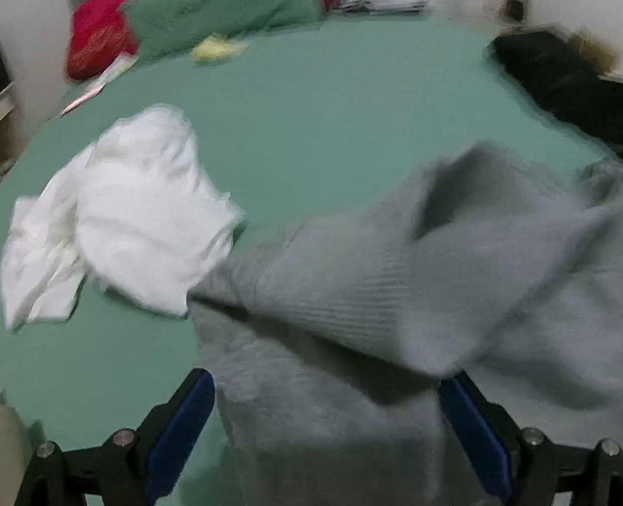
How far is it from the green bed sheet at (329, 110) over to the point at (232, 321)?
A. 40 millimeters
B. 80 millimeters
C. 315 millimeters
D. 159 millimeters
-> C
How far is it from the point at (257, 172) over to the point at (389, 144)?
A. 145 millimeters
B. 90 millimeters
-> A
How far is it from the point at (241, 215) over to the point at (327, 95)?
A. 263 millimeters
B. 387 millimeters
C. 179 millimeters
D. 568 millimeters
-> A
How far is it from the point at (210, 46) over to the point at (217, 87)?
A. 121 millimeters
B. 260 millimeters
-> B
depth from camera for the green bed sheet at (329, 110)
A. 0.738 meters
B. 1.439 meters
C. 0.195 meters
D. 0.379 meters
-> D
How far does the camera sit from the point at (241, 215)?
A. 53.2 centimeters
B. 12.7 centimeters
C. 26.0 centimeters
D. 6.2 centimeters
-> C
